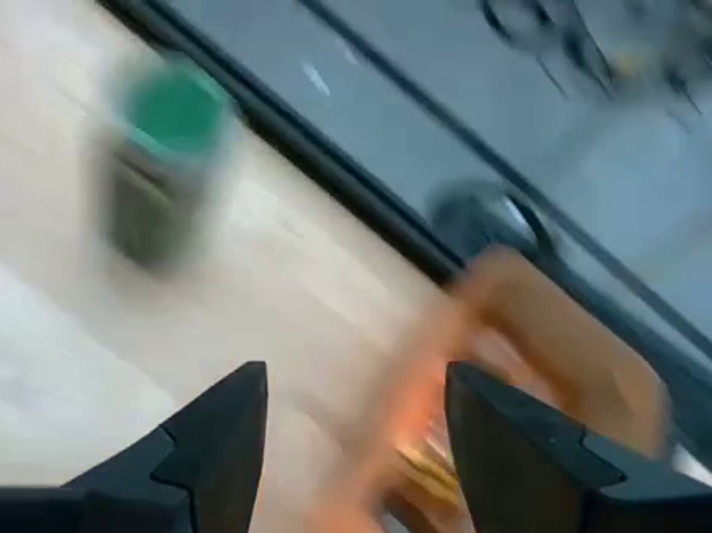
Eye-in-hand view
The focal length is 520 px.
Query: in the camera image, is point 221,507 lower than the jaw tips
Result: yes
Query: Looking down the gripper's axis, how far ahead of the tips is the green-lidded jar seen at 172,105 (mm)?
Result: 107 millimetres
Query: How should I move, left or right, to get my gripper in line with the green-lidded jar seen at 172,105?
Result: left
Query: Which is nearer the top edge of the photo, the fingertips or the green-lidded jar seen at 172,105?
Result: the green-lidded jar seen at 172,105
